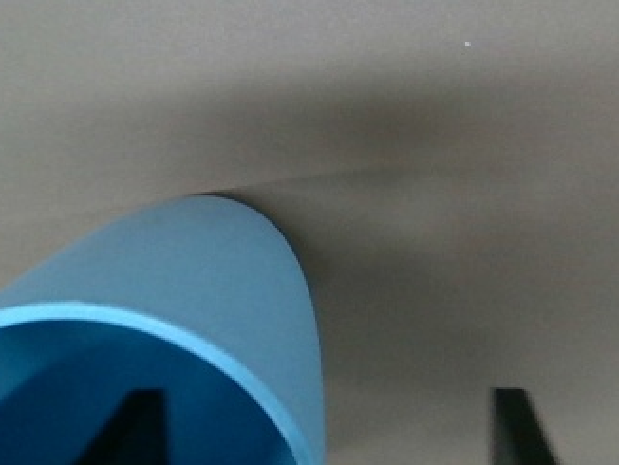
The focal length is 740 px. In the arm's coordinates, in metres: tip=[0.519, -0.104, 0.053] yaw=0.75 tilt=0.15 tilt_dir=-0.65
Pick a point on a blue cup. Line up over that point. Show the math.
Blue cup: at (185, 302)
Spot straight below the gripper: (328, 419)
Offset right in the image ≈ -0.022 m
Offset up in the image ≈ 0.044 m
Image right, in the arm's axes = (cos(yaw), sin(yaw)) = (cos(0.75), sin(0.75)) = (0.732, 0.682)
Image up, in the arm's axes = (-sin(yaw), cos(yaw)) = (-0.682, 0.732)
Move = offset right × image right + offset up × image up = -0.022 × (0.732, 0.682) + 0.044 × (-0.682, 0.732) = (-0.046, 0.017) m
New position = tip + move = (0.519, -0.104) + (-0.046, 0.017) = (0.473, -0.087) m
Distance to move = √((-0.046)² + 0.017²) = 0.049 m
Lined up to begin with (within 0.02 m)? 0.049 ≥ 0.02, so no
